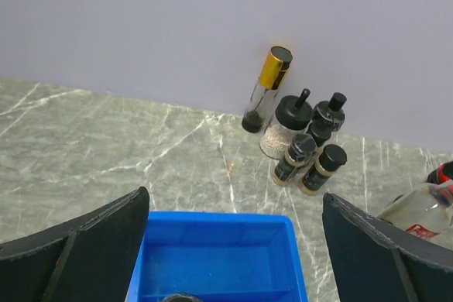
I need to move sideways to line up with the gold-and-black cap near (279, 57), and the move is 5.3 centimetres right.
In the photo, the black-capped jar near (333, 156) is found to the right of the gripper.
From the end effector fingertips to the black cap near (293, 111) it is 37.8 centimetres.
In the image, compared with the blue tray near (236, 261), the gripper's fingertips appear higher.
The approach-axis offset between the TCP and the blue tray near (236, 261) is 8.7 centimetres.
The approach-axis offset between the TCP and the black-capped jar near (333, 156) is 23.1 centimetres.
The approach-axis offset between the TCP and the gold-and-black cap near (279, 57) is 34.8 centimetres.
